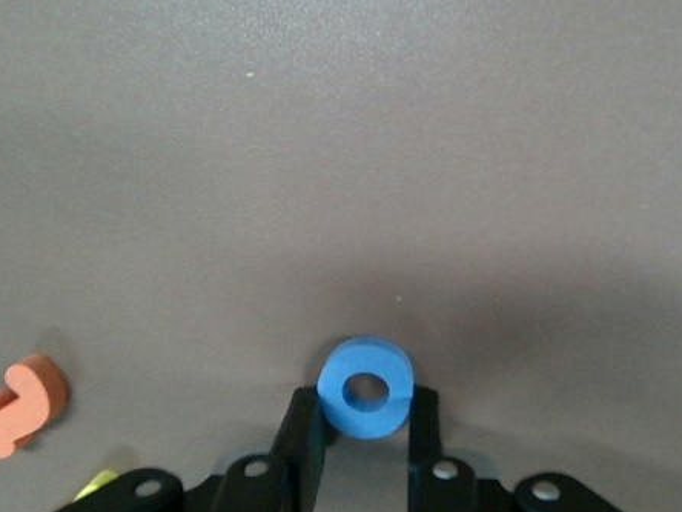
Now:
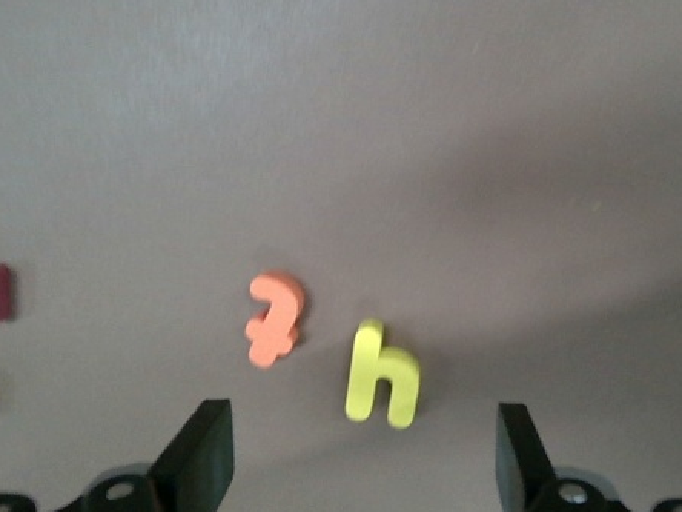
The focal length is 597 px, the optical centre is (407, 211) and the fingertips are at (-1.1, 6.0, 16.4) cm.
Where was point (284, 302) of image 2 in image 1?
[36, 404]
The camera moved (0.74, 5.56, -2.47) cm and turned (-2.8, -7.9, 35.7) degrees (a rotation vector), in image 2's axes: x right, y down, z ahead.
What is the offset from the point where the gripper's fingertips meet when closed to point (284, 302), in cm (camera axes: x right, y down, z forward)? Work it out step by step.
Match in image 1: (36, 404)
Lens distortion: small
Without the rotation = (36, 404) rotated by (2.8, 7.9, -35.7) degrees = (299, 506)
Parallax in y = 506 - 302 = 204 px
Pixels from centre = 506 - 211 = 295 px
Depth = (focal length · move down - pixels from centre · move ahead) / parallax = (597 · 5.56 - 295 · (-2.47)) / 204 = (3319.32 - (-728.65)) / 204 = 4047.97 / 204 = 19.8 cm
Right of the camera = (x - centre x) · depth / focal length = (284 - 407) · 19.8 / 597 = -4.1 cm
Down from the camera = (y - centre y) · depth / focal length = (302 - 211) · 19.8 / 597 = 3.0 cm
From the fingertips = (right, down, depth) - fingertips = (-4.1, 3.0, 19.8) - (-1.1, 6.0, 16.4) = (-3.0, -3.0, 3.4) cm
Between the fingers? no
